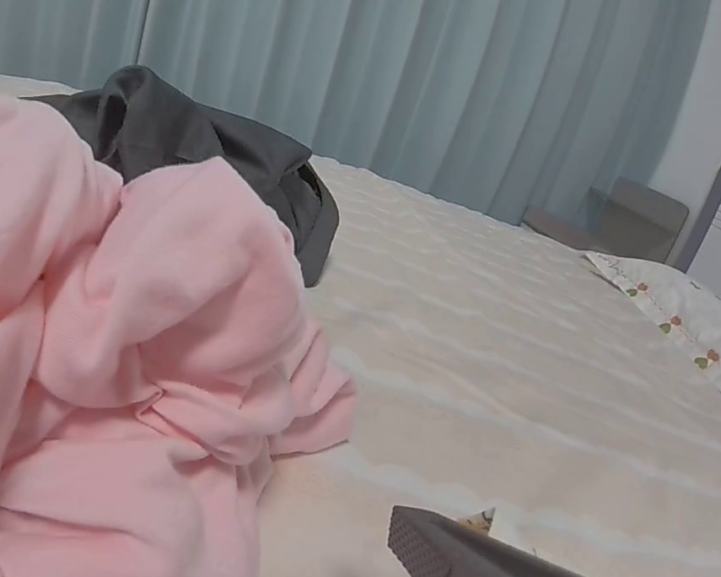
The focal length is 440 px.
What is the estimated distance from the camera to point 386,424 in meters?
0.222

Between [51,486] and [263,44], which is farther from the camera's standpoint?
[263,44]

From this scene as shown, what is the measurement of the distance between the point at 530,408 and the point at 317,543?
0.689 ft

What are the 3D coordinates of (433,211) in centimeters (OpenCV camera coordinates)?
(14.0, -14.2, 85.1)

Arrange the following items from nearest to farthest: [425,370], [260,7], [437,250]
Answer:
[425,370]
[437,250]
[260,7]

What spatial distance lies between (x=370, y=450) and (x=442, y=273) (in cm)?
31.9

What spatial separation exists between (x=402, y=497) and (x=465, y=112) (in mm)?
1283

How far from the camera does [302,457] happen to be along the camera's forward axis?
17.5 centimetres

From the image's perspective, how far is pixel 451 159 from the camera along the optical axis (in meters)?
1.339

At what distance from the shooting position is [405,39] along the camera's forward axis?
46.14 inches

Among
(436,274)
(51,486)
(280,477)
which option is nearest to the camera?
(51,486)

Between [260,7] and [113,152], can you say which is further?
[260,7]

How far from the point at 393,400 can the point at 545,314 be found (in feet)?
1.153

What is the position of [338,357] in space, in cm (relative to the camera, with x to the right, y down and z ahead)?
(-1.2, 4.0, 25.9)

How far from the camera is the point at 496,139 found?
52.43 inches

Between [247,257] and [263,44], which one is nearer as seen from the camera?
[247,257]

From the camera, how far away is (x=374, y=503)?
0.565 ft

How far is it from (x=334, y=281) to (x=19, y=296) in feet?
0.966

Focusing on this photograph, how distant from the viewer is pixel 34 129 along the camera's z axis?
3.20 inches

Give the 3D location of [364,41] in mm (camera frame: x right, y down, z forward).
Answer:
(51, -674, 1161)

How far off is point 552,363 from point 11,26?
5.274 ft

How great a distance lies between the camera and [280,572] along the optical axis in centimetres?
12.6

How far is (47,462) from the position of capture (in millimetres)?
68
